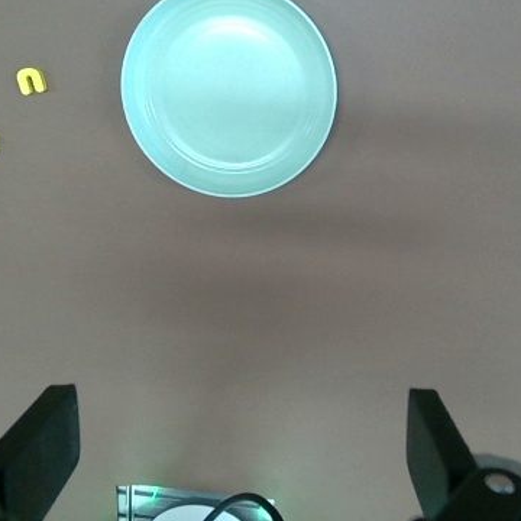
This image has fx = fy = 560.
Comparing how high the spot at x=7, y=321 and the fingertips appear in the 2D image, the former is higher.
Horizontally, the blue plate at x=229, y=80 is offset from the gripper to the left.
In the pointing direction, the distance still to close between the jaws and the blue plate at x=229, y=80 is 38.5 cm.
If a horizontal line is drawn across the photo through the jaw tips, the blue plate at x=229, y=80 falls above it.
